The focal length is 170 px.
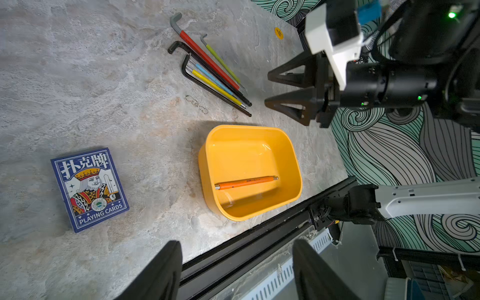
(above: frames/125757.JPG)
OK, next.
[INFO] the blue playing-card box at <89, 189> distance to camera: 0.218 meters.
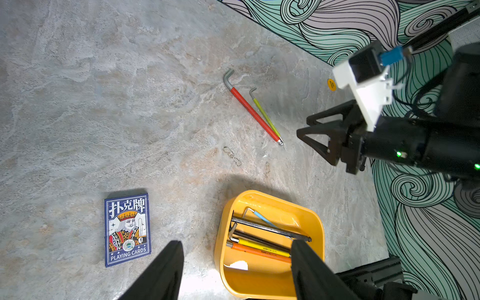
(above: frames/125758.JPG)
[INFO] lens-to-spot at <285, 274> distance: 0.385 meters.
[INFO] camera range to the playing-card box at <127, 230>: 0.259 meters.
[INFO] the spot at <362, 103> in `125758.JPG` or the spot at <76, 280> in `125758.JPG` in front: The spot at <362, 103> in `125758.JPG`.
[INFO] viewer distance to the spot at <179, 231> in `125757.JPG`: 0.285 meters.
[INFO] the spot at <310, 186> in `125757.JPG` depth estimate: 0.531 meters.
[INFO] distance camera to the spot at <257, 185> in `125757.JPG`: 0.401 meters.
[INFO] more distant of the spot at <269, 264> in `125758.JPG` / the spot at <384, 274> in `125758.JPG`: The spot at <384, 274> in `125758.JPG`.
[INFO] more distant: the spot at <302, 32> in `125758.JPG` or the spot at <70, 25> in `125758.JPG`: The spot at <302, 32> in `125758.JPG`.
